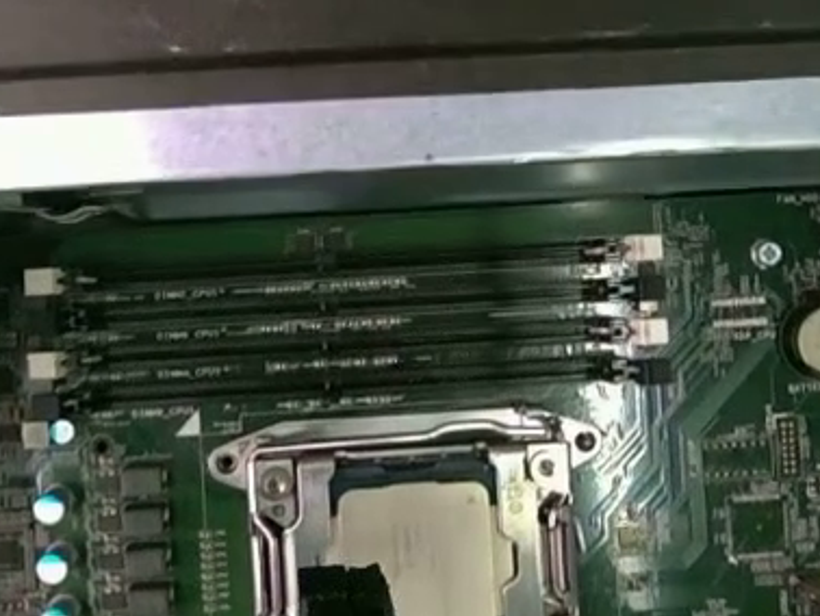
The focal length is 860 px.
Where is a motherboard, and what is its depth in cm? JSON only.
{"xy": [623, 439], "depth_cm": 22.6}
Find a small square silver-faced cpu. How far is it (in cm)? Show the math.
Pixel: (454, 499)
Edge pixels: (255, 556), (578, 539)
Apparent size = √((578 - 255)² + (556 - 539)²) = 323 px
Physical size ≈ 8.3 cm
Distance from the camera = focal length · physical size / apparent size = 860 · 8.3 / 323 = 22.1 cm
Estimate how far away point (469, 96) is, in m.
0.08
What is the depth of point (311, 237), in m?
0.23
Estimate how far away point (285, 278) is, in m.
0.22
